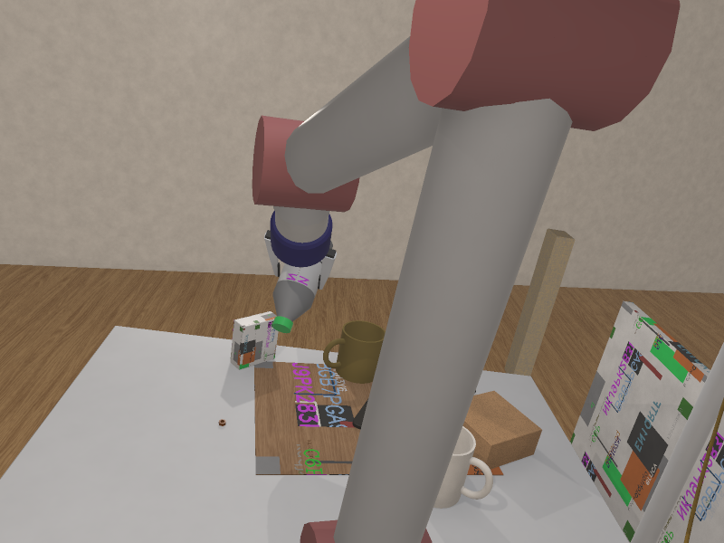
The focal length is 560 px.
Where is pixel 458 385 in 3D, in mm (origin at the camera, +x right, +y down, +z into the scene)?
(66, 78, 389)

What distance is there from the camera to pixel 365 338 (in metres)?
1.05

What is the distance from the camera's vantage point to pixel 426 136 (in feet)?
1.31

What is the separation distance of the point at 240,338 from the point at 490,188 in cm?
71.4

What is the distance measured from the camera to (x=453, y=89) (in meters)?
0.29

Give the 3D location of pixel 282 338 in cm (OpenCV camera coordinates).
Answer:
(-41.3, 35.2, 294.5)

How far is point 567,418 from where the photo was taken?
2706 mm

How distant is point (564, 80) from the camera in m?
0.29

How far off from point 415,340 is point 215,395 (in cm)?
60.8

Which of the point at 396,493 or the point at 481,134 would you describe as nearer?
the point at 481,134

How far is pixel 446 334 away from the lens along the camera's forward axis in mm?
367

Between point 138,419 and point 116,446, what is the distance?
0.202ft

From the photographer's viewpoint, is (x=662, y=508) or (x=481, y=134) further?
(x=662, y=508)

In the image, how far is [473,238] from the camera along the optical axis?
33.5cm

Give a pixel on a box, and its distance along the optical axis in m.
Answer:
(253,340), 0.975 m

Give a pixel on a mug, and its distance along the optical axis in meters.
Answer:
(357, 352), 0.978 meters

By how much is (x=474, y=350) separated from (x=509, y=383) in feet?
2.50

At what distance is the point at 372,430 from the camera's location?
428 millimetres

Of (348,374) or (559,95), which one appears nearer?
(559,95)
